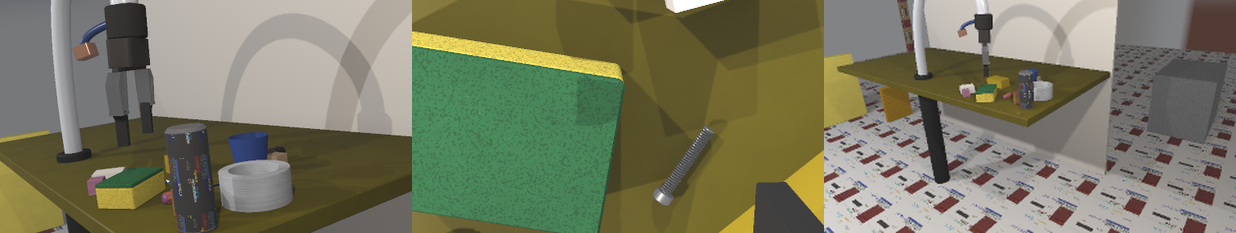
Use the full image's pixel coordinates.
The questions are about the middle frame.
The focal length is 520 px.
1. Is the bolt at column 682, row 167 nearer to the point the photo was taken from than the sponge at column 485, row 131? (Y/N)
N
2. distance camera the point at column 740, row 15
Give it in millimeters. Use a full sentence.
In this image, the depth of the point at column 740, row 15 is roughly 238 millimetres.
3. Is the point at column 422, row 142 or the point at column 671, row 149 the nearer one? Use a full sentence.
Depth-wise, of the point at column 422, row 142 and the point at column 671, row 149, the nearer is the point at column 422, row 142.
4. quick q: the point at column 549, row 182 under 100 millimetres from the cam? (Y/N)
N
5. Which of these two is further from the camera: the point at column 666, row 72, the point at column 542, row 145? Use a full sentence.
Comparing the point at column 542, row 145 and the point at column 666, row 72, the more distant object is the point at column 666, row 72.
